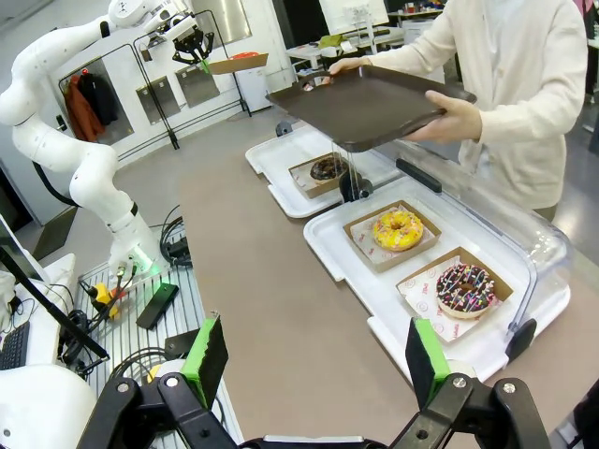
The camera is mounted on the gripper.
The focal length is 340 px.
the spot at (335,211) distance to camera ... 0.71 metres
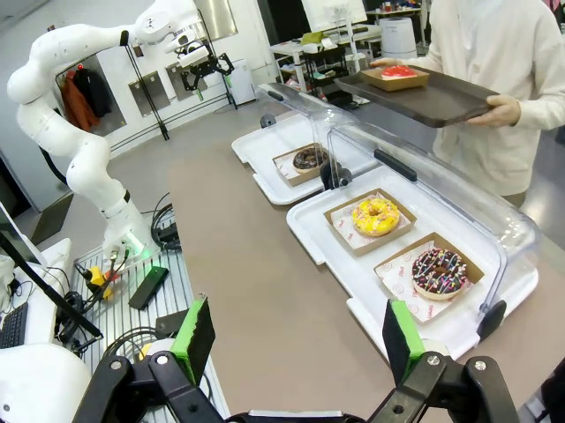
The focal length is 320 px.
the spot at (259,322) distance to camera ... 0.53 metres
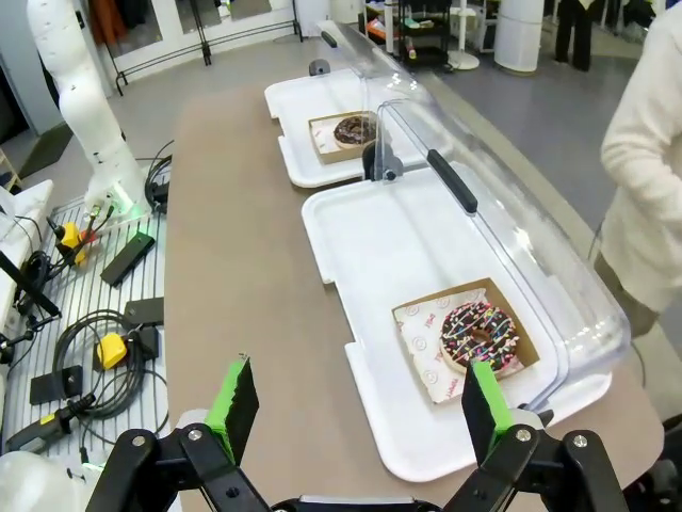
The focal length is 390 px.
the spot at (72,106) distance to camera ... 0.65 metres
